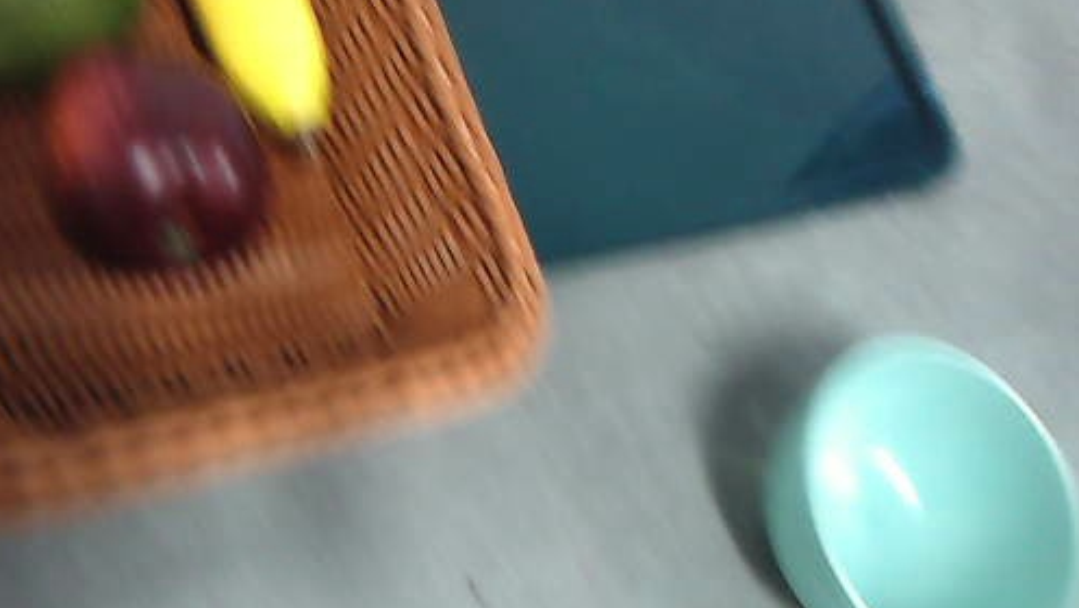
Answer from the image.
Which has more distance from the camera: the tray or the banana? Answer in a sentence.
The tray is further away.
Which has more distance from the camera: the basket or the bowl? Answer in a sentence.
The bowl is further away.
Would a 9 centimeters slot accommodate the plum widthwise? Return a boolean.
True
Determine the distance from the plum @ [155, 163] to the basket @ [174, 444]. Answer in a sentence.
It's about 7.8 centimeters.
